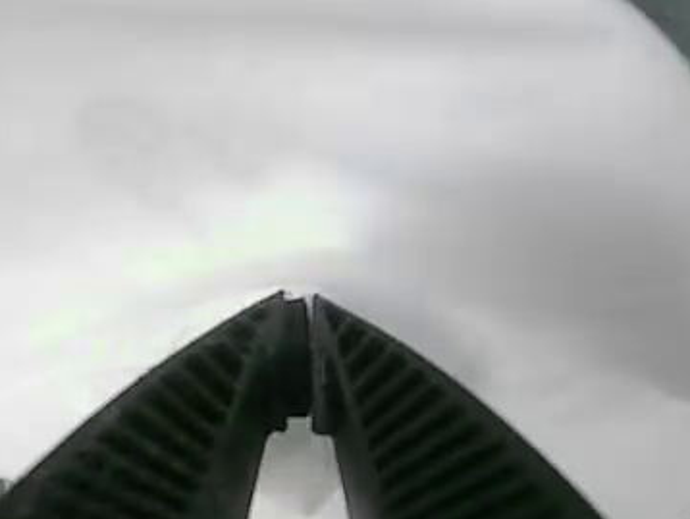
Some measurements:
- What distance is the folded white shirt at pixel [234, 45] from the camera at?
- 13.4 centimeters, roughly.
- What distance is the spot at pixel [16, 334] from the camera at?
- 17.0 centimeters, roughly.
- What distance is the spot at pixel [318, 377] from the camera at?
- 12.1 centimeters, roughly.
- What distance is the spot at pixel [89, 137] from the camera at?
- 14.7 centimeters, roughly.
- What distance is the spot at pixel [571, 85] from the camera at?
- 13.0 centimeters, roughly.
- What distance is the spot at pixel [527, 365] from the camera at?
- 16.0 centimeters, roughly.
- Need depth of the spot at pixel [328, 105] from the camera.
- I'd estimate 13.7 centimeters.
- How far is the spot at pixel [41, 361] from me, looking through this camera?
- It's 17.2 centimeters away.
